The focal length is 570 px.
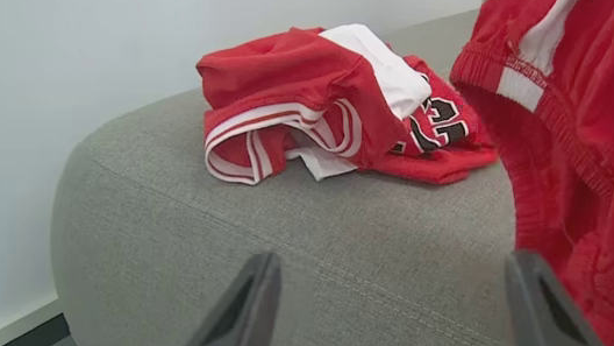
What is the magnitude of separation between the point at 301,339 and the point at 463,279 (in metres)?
0.128

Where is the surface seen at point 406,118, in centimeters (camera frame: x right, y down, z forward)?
(8.4, -4.5, 46.5)

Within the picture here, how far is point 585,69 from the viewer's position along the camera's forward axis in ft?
0.778

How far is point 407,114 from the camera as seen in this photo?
462mm

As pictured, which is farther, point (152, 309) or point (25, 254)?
point (25, 254)

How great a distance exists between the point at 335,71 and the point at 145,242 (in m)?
0.217

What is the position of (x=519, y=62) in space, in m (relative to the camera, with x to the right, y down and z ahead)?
(0.102, -0.053, 0.264)

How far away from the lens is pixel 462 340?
35.6cm

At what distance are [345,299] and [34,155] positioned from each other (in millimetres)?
444

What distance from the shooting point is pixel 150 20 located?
74.8 cm

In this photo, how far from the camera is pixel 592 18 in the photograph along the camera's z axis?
0.792 feet

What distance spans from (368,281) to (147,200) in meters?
0.208

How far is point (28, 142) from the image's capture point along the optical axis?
0.669m

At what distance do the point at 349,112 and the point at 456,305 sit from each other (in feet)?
0.531

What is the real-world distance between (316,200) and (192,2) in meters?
0.445

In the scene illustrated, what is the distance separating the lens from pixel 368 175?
1.540ft

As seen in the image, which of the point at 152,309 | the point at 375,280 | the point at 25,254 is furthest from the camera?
the point at 25,254

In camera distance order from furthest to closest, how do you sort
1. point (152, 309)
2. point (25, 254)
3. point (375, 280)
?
point (25, 254)
point (152, 309)
point (375, 280)

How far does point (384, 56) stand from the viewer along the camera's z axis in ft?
1.590

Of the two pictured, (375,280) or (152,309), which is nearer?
(375,280)

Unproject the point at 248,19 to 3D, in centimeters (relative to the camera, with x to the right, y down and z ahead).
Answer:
(-7.9, -22.1, 87.4)

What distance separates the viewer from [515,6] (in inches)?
10.52
